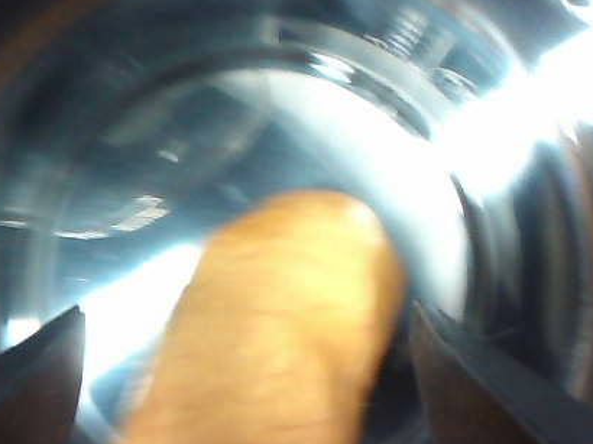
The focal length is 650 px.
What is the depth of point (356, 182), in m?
0.206
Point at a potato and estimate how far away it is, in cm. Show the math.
Position in the image: (240, 427)
Opposite edges: (168, 327), (361, 421)
Size in pixels = √((361 - 168)² + (421 - 327)²) = 215 px
Real size ≈ 4.3 cm
Depth = focal length · real size / size in pixels = 650 · 4.3 / 215 = 13.0 cm
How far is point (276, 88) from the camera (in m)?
0.213
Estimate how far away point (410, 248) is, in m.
0.201
